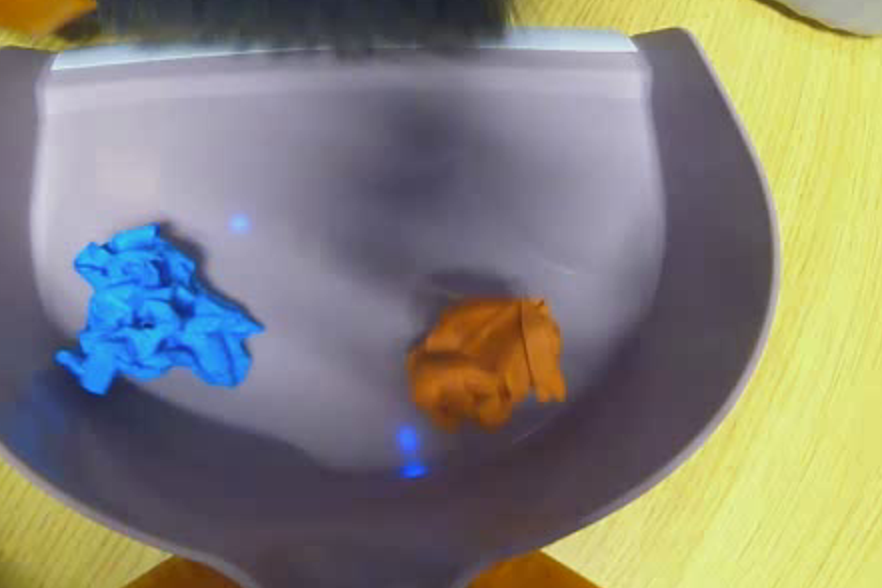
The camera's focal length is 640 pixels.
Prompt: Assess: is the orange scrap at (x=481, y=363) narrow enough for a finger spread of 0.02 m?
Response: No.

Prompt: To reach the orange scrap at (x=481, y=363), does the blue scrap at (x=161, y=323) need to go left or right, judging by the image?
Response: right

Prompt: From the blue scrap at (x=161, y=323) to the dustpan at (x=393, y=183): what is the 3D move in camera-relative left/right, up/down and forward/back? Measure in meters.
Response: 0.060 to the right, 0.042 up and 0.011 forward

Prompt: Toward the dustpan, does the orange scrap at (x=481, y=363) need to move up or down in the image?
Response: up

